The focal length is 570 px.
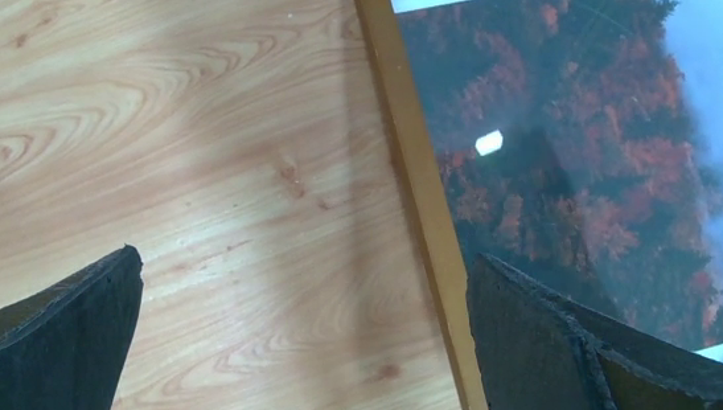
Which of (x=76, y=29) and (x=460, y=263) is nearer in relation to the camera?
(x=76, y=29)

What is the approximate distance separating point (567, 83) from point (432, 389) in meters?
0.26

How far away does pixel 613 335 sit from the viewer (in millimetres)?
95

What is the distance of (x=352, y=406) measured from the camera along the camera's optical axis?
0.45m

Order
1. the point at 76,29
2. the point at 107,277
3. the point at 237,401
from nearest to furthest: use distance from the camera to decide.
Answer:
the point at 107,277
the point at 76,29
the point at 237,401

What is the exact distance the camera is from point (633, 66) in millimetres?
452

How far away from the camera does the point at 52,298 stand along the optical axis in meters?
0.10

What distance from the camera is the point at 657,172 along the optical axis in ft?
1.52

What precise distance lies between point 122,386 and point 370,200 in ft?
0.76

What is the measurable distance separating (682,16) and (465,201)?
8.72 inches

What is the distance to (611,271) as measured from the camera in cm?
45.6

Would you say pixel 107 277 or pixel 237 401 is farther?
pixel 237 401

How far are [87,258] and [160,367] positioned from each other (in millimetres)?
97

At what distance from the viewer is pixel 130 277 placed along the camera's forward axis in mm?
134

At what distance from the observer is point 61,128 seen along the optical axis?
381 mm

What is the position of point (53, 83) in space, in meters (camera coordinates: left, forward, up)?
(0.214, 0.376, 0.084)

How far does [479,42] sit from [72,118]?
29.7 cm

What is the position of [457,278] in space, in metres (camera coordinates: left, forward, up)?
(-0.071, 0.437, -0.055)

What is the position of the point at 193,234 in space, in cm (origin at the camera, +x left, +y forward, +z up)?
(12.3, 41.0, -2.2)

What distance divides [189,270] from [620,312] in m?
0.32

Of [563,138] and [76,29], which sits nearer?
[76,29]

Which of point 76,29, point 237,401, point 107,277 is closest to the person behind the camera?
point 107,277

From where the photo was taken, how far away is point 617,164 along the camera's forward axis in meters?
0.46
